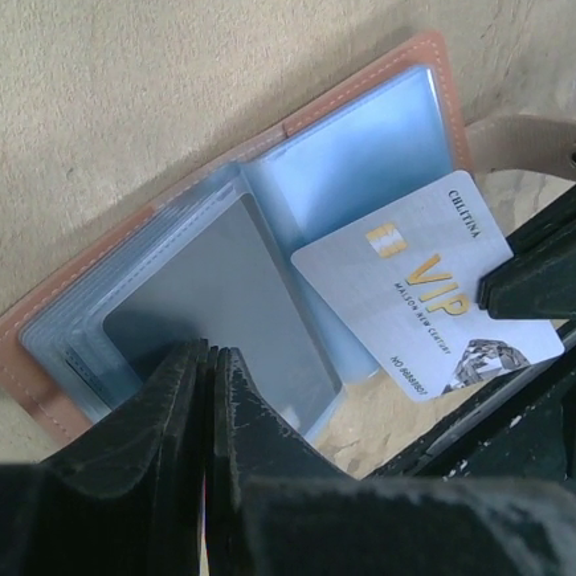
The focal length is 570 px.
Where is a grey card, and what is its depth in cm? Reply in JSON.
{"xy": [239, 293], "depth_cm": 15.5}
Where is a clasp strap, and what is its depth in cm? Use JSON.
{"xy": [543, 147], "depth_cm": 18.3}
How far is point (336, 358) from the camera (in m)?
0.192
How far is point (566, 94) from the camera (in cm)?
24.7
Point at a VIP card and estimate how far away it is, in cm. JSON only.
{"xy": [424, 293], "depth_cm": 17.3}
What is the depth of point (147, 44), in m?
0.142
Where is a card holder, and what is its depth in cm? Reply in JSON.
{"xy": [350, 152], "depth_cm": 16.7}
